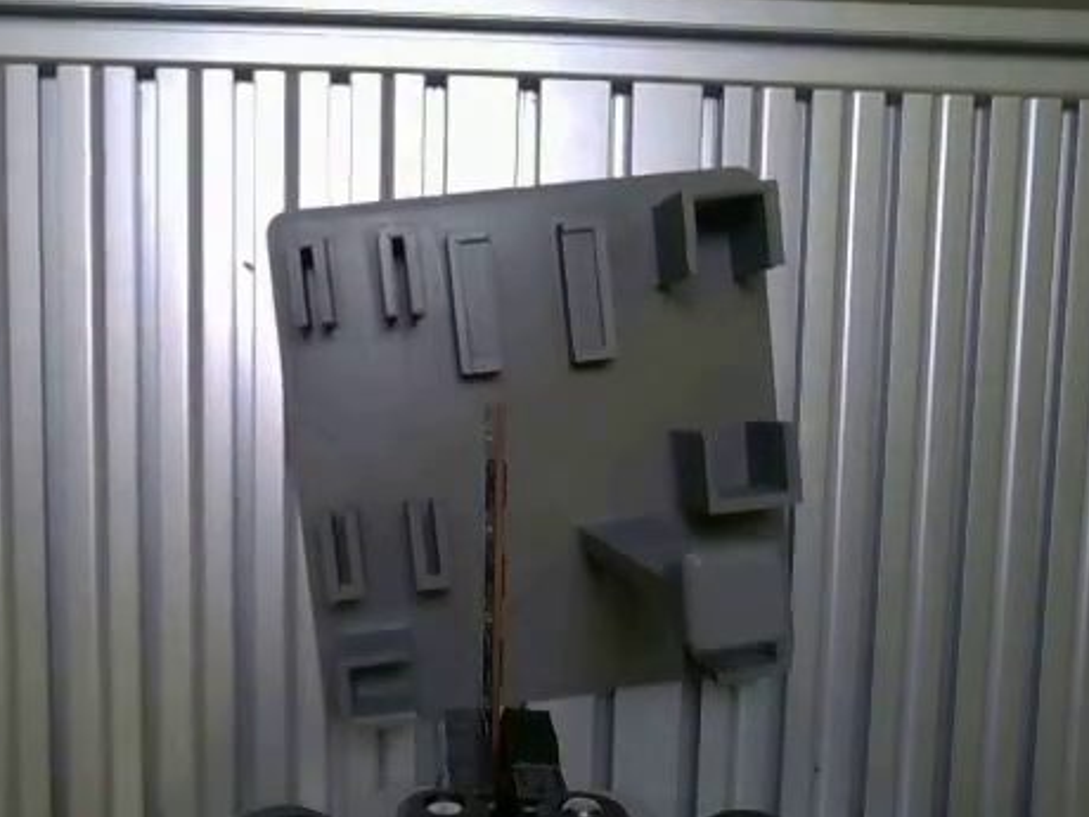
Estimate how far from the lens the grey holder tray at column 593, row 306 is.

15.1 inches

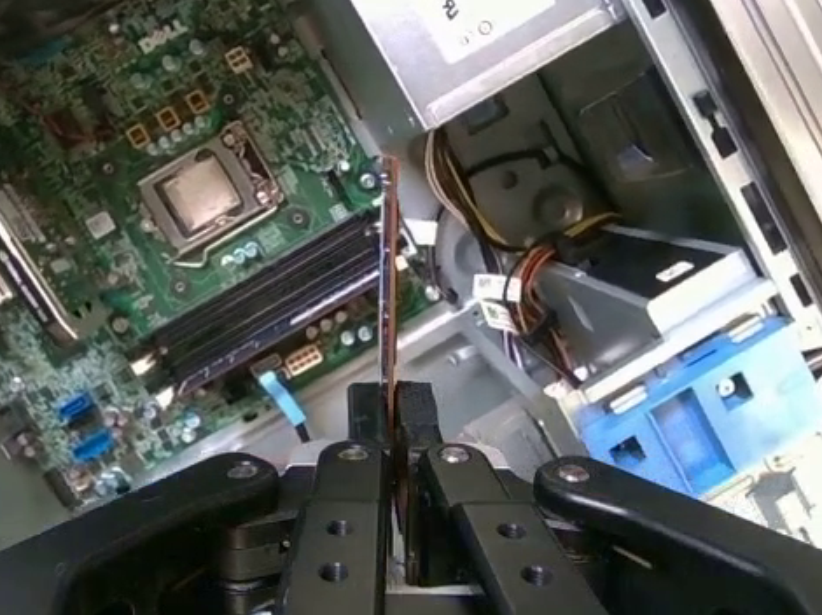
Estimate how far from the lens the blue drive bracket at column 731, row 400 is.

9.5 inches

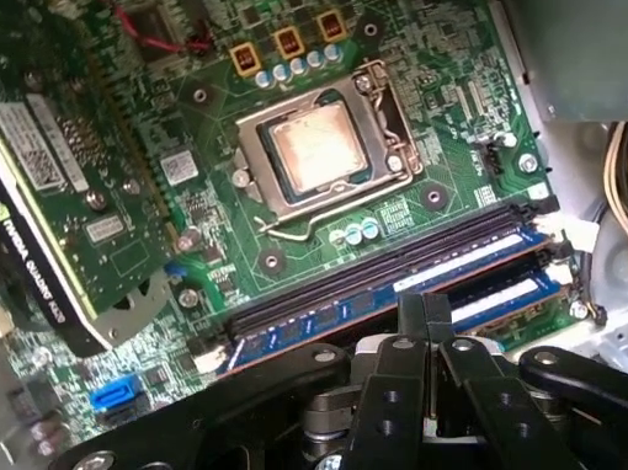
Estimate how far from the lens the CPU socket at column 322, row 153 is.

7.9 inches

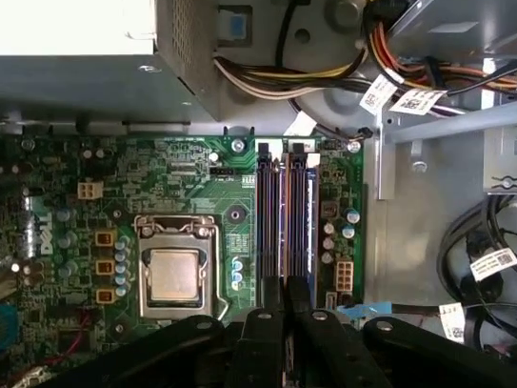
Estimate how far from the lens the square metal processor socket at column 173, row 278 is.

9.3 inches

